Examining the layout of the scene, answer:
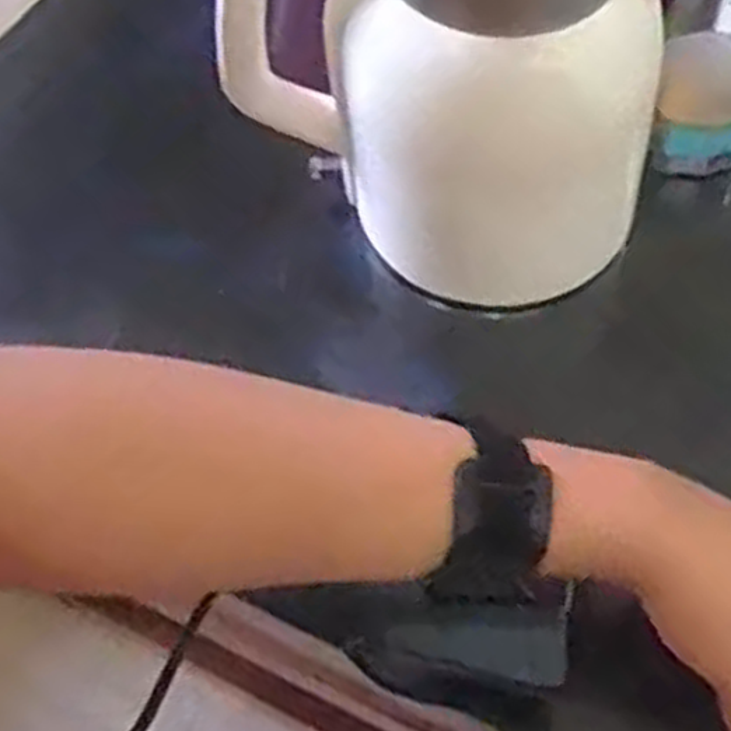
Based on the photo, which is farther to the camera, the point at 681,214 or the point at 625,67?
the point at 681,214

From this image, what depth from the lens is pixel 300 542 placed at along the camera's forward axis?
0.392 meters

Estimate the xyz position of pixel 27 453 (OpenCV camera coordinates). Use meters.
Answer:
(-0.106, 0.028, 0.352)

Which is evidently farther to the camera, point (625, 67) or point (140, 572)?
point (625, 67)

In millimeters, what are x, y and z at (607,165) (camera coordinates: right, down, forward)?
(118, -97, 505)

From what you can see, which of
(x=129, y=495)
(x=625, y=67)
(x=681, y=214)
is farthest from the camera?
(x=681, y=214)

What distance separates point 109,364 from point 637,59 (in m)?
0.268

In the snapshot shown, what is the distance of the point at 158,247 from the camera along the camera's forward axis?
65.8cm

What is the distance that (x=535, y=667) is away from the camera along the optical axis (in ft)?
1.264

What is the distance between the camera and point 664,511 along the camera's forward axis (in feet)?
1.330

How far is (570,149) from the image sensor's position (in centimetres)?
48.8

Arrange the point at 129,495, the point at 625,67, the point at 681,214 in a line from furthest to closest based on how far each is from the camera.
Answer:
the point at 681,214 > the point at 625,67 > the point at 129,495

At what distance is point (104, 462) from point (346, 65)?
0.775 ft

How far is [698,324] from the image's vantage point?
2.094ft

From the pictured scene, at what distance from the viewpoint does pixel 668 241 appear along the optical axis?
635 mm

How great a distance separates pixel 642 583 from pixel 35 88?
0.469m

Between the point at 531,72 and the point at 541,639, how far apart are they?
236 millimetres

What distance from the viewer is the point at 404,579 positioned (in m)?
0.406

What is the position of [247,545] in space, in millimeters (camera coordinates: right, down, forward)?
(-41, 64, 388)

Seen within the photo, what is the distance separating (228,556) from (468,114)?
213mm

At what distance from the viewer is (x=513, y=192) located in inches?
19.61

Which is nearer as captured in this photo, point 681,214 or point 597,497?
point 597,497

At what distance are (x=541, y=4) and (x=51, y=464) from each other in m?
0.290
